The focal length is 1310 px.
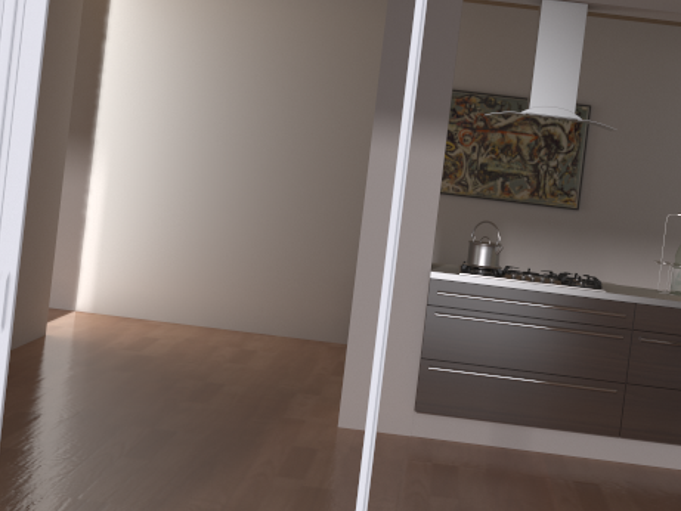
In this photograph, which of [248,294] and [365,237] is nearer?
[365,237]

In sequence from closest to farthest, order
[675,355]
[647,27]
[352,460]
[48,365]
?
[352,460]
[675,355]
[48,365]
[647,27]

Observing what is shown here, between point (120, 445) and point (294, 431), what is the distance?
1039 millimetres

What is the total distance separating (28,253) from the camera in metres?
8.43

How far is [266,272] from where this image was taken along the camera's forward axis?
10108 mm

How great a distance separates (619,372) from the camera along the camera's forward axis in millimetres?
6941

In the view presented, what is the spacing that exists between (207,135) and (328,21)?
4.18 feet

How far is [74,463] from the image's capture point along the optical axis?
587 cm

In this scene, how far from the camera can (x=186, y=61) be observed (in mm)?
10041

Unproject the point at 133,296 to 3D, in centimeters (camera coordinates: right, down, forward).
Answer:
(-159, 31, 1021)

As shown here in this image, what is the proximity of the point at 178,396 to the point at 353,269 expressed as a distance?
2829 mm

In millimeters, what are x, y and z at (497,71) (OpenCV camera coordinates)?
(1189, -1396, 9847)

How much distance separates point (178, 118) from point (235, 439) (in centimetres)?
403

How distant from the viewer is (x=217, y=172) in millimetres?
10084

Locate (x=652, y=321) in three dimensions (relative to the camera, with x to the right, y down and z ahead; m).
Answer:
(1.65, 0.35, 6.91)

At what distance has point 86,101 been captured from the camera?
10.1m

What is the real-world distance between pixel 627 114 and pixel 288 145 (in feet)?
8.48

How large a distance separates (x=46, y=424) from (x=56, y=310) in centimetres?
374

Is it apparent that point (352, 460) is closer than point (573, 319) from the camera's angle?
Yes

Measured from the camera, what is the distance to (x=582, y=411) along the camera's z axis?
22.9 feet

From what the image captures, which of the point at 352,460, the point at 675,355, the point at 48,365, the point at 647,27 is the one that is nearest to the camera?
the point at 352,460

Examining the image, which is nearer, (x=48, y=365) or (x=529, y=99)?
(x=529, y=99)

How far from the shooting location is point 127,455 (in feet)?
20.0
